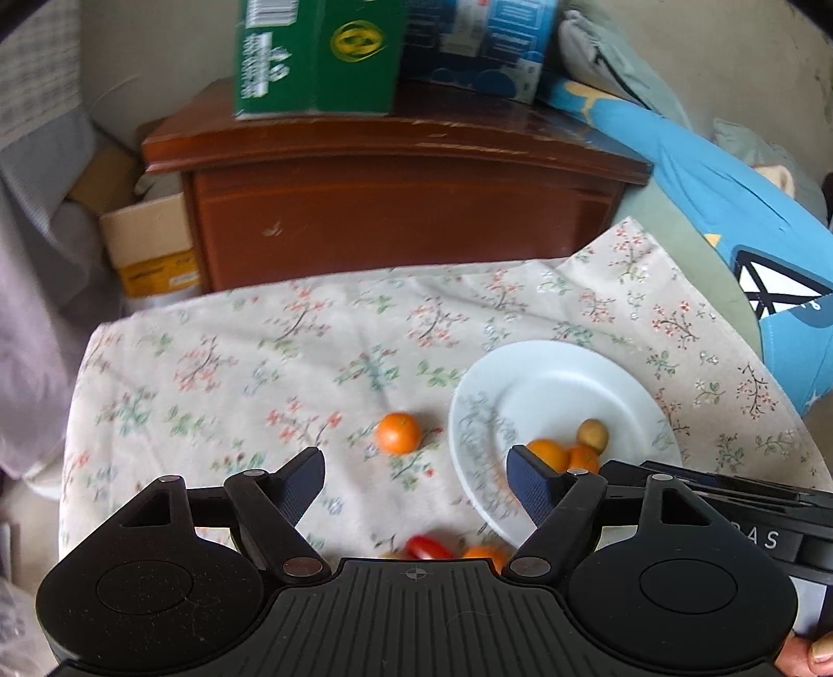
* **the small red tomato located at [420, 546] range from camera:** 20.6 centimeters
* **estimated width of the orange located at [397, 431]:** 3.1 centimeters
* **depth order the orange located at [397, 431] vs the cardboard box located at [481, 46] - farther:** the cardboard box
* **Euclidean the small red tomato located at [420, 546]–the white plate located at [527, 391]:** 15.9 centimeters
